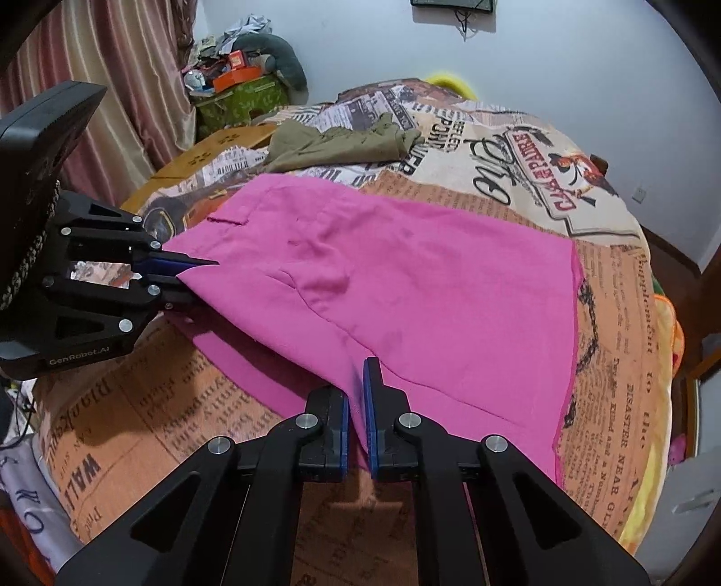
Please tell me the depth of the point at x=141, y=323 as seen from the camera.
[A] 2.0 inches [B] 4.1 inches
B
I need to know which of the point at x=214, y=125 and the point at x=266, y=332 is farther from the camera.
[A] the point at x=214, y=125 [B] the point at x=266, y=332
A
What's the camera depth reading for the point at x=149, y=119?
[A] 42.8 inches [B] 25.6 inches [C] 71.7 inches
A
